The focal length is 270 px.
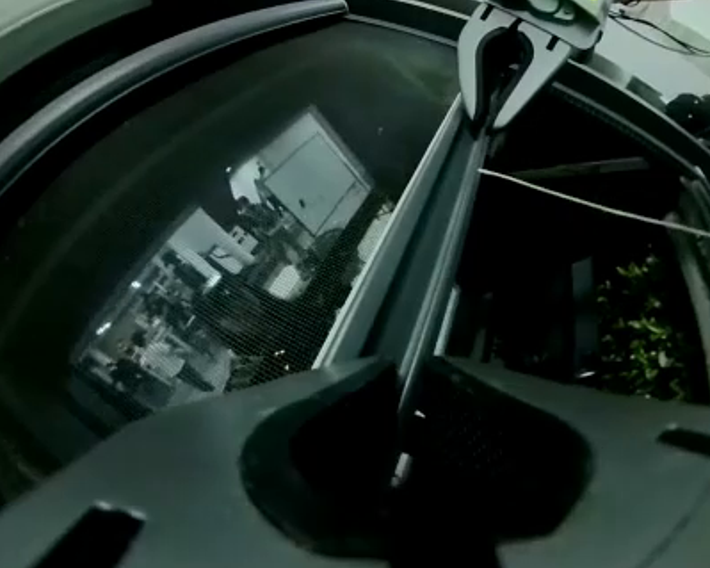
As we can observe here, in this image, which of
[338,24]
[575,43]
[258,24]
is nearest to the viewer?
[575,43]

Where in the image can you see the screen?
(244,298)

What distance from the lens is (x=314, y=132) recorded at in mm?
185

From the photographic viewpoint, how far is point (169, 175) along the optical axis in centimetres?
16.3

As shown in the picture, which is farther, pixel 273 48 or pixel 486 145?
pixel 273 48

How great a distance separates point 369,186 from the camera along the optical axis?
0.161 metres

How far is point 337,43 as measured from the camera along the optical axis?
0.279 m

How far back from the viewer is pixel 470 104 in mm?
182

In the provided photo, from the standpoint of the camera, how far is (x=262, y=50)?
254 millimetres

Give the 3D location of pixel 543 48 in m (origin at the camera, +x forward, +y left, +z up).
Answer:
(0.125, -0.145, 0.182)

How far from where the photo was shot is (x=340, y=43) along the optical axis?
280mm

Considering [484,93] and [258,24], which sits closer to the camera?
[484,93]

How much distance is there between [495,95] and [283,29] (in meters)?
0.310

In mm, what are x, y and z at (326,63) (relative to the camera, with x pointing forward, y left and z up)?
(245, 44, 249)

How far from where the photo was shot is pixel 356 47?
0.909ft

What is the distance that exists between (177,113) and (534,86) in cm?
31.5

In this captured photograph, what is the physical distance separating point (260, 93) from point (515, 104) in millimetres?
231

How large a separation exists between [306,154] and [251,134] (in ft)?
0.165
